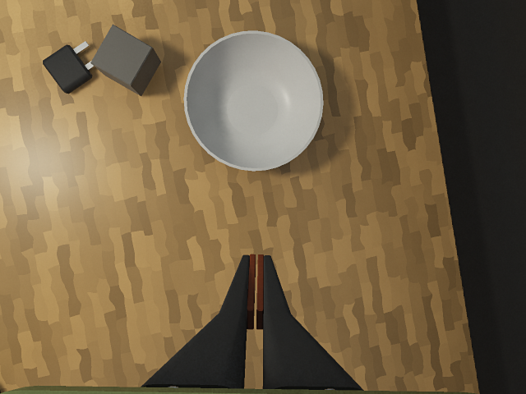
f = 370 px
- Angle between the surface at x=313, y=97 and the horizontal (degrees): 66
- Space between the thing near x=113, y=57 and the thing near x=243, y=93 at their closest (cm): 5
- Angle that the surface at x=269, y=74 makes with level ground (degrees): 37
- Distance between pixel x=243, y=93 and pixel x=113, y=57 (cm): 15
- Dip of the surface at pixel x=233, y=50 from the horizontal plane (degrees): 60
